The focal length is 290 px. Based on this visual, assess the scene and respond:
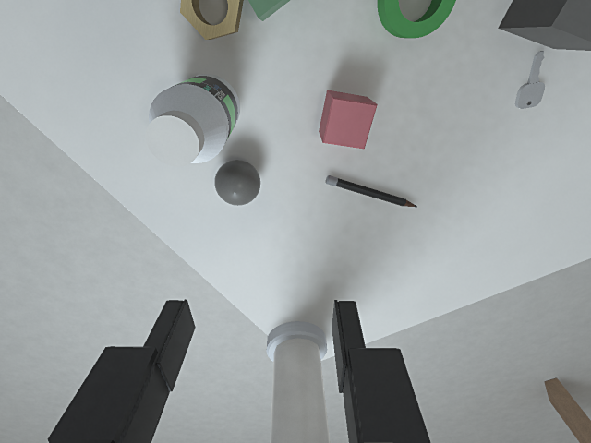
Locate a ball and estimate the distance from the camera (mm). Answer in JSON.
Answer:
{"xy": [237, 182], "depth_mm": 252}

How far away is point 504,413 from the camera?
2039mm

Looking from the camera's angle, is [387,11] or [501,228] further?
[501,228]

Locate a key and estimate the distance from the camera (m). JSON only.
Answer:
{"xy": [532, 87], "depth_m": 0.252}

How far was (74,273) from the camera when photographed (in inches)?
47.76

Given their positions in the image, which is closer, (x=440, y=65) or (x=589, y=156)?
(x=440, y=65)

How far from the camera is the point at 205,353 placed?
1547mm

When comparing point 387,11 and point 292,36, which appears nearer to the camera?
point 387,11

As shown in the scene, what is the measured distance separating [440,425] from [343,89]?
2655mm

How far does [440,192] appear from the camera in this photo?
0.310m

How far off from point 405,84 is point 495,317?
1632 millimetres

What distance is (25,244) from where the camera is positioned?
1124mm

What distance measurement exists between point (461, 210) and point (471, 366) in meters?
1.839

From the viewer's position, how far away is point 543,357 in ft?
5.494

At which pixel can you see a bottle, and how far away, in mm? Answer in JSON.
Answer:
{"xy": [192, 120], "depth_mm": 169}

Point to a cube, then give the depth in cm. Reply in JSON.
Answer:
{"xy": [346, 119], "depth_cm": 23.0}

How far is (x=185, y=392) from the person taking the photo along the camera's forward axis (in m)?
1.752

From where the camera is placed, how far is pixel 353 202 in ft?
1.029

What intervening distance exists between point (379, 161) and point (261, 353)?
4.953 feet

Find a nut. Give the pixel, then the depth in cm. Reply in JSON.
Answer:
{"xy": [206, 29], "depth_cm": 20.8}

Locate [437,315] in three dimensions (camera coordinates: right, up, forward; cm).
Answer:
(20.7, -13.7, 42.0)

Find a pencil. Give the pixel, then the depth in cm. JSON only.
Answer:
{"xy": [367, 191], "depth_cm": 29.7}

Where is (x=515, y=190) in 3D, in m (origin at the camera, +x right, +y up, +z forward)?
(0.238, 0.033, 0.312)
